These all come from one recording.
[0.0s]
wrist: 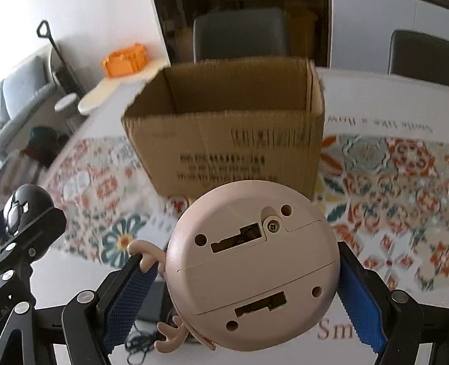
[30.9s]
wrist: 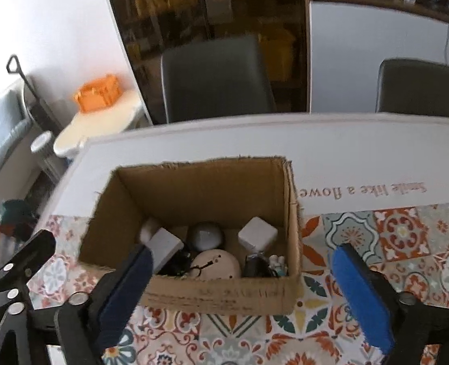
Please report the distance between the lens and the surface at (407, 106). 20.4 in.
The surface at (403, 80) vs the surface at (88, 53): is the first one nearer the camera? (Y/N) Y.
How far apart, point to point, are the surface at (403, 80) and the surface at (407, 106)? 2.8 in.
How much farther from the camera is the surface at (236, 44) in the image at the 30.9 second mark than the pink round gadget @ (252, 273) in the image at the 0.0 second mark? 27.5 in.
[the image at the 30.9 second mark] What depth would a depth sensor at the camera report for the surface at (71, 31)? 48.3 in.
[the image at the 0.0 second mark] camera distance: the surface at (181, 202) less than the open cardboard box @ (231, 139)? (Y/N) N.
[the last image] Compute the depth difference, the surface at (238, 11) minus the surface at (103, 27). -12.5 in.
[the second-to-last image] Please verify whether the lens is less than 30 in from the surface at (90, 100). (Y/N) N.
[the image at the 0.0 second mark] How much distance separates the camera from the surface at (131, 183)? 16.7 in.
